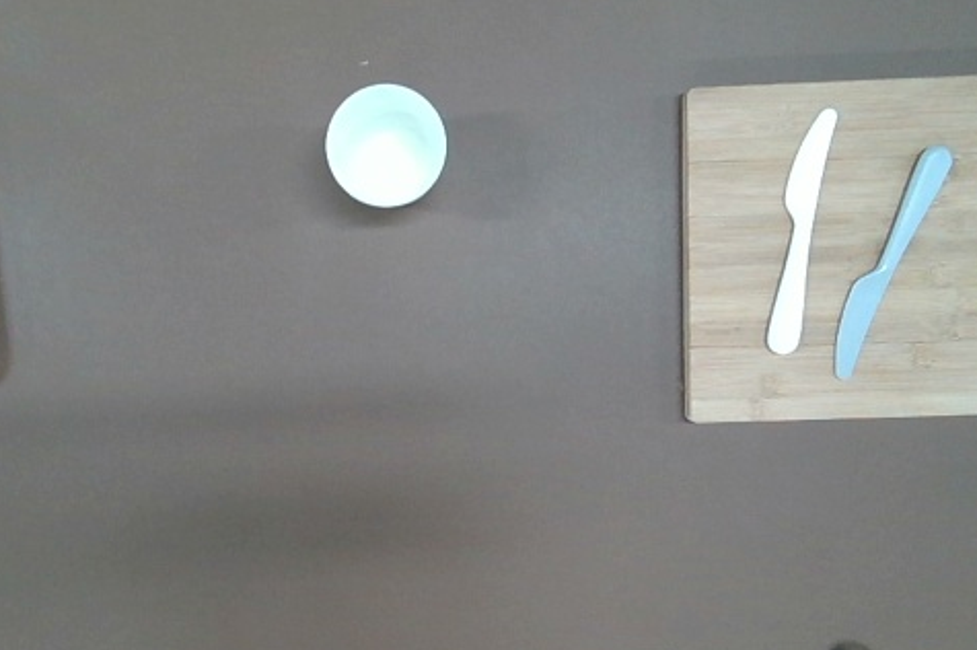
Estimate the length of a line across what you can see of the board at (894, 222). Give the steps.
Actual size ≈ 23.7 cm
Endpoints: (890, 81), (901, 416)
Size in the image = sqrt((901 - 890)^2 + (416 - 81)^2) = 335 px
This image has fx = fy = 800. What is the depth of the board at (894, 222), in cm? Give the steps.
Depth = focal length * actual size / size in the image = 800 * 23.7 / 335 = 56.6 cm
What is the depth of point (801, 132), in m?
0.554
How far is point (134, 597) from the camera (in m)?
0.622
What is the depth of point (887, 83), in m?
0.550
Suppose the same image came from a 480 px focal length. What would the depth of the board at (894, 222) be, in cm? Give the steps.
Depth = focal length * actual size / size in the image = 480 * 23.7 / 335 = 34.0 cm
